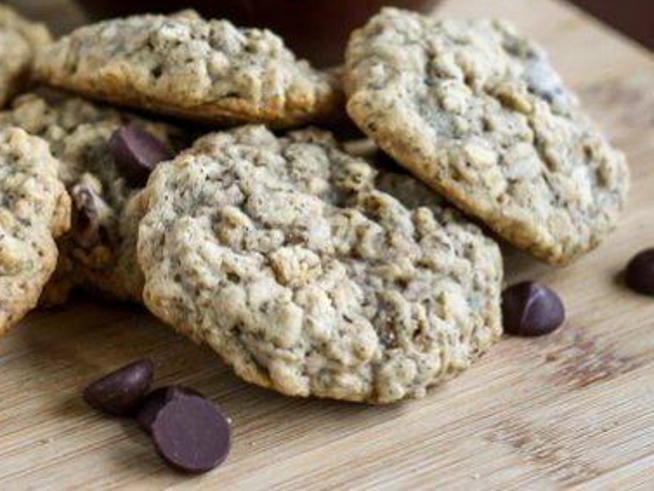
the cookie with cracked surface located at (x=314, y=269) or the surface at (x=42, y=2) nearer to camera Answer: The cookie with cracked surface located at (x=314, y=269).
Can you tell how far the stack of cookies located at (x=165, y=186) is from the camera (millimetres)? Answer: 398 millimetres.
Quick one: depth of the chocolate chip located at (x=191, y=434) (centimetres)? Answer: 37.9 centimetres.
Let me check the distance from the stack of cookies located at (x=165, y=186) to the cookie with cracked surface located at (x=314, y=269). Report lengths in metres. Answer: 0.029 metres.
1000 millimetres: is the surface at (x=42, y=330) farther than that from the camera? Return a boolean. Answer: False
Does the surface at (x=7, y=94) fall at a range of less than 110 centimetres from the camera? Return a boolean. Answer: True
